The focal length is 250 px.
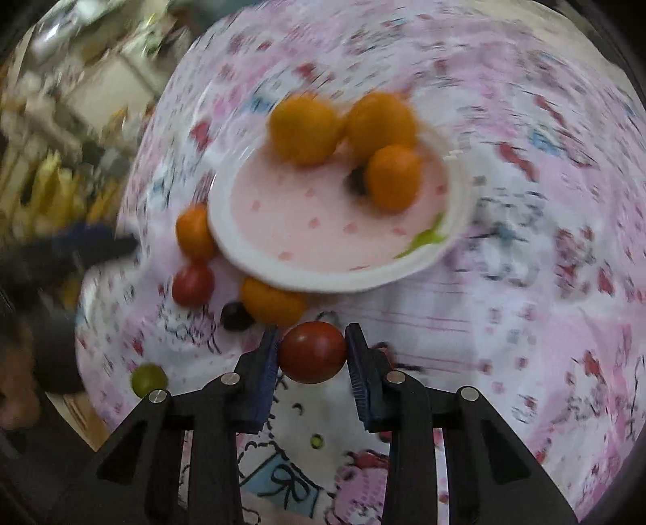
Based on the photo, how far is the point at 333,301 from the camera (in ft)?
0.52

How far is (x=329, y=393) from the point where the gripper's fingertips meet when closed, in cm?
4.1

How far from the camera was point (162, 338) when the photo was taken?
0.566ft

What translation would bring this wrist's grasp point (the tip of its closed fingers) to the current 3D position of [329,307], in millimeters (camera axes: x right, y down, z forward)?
(9, -12, 28)

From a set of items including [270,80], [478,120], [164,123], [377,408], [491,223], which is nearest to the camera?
[377,408]

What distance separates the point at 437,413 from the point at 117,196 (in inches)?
64.37

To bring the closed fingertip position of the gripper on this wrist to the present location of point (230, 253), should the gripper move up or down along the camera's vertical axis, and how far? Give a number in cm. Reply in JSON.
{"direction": "up", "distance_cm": 4.6}

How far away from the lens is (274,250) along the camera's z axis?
0.17 meters

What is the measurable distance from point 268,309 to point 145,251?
0.501ft

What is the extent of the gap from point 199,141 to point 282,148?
0.403ft

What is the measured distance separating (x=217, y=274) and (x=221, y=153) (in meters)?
0.13

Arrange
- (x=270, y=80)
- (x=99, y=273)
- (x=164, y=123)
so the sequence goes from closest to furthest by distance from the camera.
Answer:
(x=99, y=273), (x=270, y=80), (x=164, y=123)

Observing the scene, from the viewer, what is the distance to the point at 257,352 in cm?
9.3

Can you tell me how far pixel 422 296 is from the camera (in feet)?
0.45

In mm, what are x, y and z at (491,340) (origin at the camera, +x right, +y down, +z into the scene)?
(102, 41, 112)

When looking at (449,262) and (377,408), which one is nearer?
(377,408)

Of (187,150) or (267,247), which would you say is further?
(187,150)

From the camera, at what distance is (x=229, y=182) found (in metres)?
0.19

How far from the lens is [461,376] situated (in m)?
0.11

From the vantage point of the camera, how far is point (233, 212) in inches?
7.01

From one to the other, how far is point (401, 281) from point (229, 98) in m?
0.30

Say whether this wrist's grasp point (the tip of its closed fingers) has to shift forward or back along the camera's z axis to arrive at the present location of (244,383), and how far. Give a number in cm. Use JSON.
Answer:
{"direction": "back", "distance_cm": 5.4}

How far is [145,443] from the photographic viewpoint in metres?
0.04

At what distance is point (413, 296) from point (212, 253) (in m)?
0.15

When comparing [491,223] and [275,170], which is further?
[275,170]

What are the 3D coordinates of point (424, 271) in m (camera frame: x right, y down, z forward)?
(0.069, 0.001, 0.144)

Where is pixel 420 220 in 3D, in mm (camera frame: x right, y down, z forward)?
(74, -34, 158)
